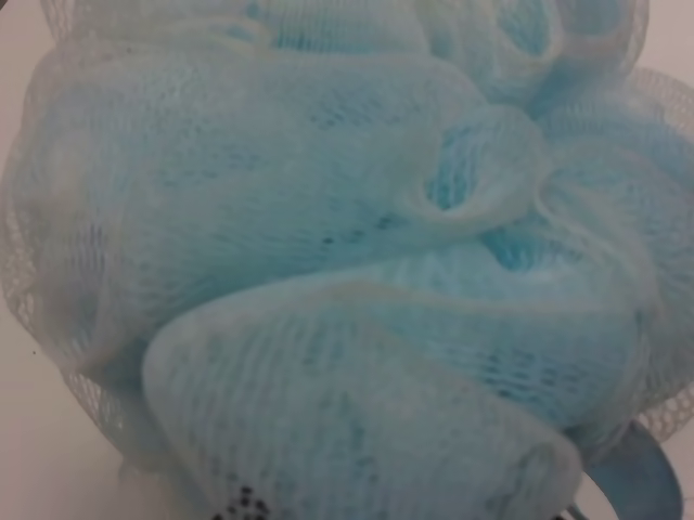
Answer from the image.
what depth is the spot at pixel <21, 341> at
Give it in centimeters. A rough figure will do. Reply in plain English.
The camera sees the spot at pixel <21, 341> at a depth of 40 cm.
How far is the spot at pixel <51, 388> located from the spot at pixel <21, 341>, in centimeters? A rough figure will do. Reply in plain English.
Going straight from the spot at pixel <51, 388> to the spot at pixel <21, 341> covers 4 cm.
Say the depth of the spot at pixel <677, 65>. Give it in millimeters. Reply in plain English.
Along the camera's viewing axis, the spot at pixel <677, 65> is 381 mm out.
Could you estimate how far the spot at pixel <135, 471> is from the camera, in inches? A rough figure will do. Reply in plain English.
The spot at pixel <135, 471> appears at a camera distance of 14 in.
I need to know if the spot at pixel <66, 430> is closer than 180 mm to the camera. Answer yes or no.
No.
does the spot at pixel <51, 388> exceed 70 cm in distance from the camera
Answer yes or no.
No.
